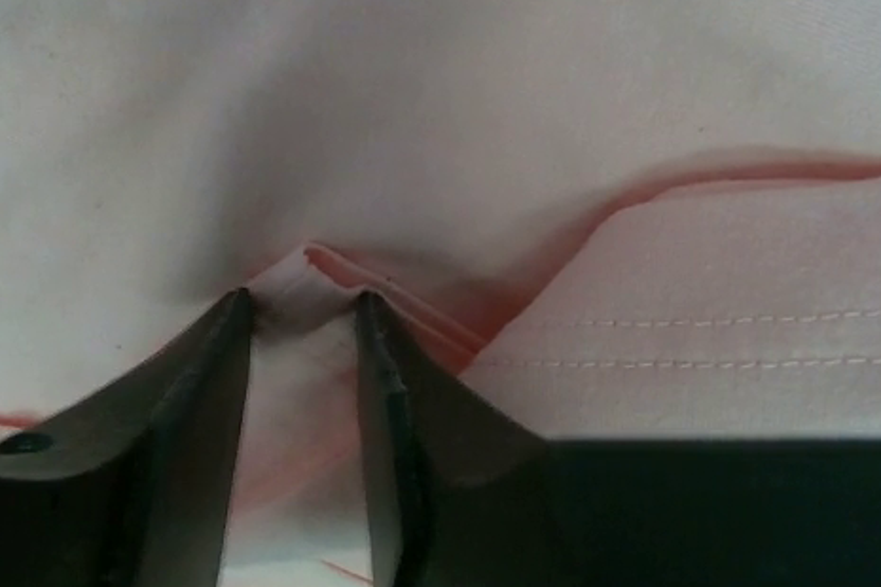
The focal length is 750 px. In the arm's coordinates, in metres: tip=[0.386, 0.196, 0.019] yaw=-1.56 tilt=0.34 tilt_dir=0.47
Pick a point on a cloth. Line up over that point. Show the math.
Cloth: pixel (95, 36)
Where the gripper would land: (302, 311)
Offset right in the image ≈ -0.033 m
Offset up in the image ≈ 0.055 m
Image right, in the arm's axes = (cos(yaw), sin(yaw)) = (cos(-1.56), sin(-1.56)) = (0.011, -1.000)
Image up, in the arm's axes = (-sin(yaw), cos(yaw)) = (1.000, 0.011)
Move = offset right · image right + offset up · image up = -0.033 · (0.011, -1.000) + 0.055 · (1.000, 0.011) = (0.055, 0.034) m
Target = tip + move = (0.386, 0.196) + (0.055, 0.034) = (0.441, 0.230) m
Distance to move = √(0.055² + 0.034²) = 0.065 m
Lined up to begin with (within 0.02 m)? 0.065 ≥ 0.02, so no
